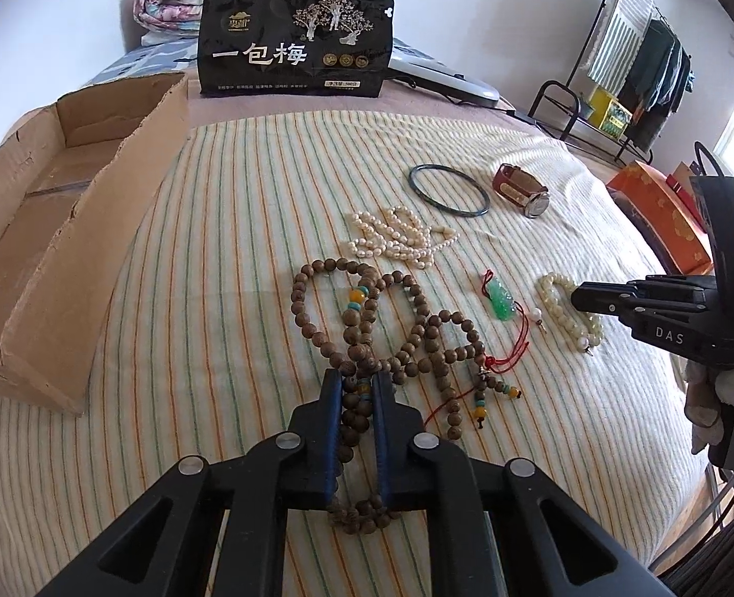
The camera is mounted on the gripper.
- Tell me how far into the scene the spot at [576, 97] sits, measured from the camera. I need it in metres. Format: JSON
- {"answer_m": 1.204}
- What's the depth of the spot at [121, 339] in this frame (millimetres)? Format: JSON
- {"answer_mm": 117}
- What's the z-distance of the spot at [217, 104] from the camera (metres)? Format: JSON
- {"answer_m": 0.273}
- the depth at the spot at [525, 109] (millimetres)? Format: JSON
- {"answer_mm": 1753}
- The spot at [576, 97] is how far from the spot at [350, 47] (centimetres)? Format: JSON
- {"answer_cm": 172.7}
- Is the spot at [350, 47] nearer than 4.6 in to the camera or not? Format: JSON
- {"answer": false}
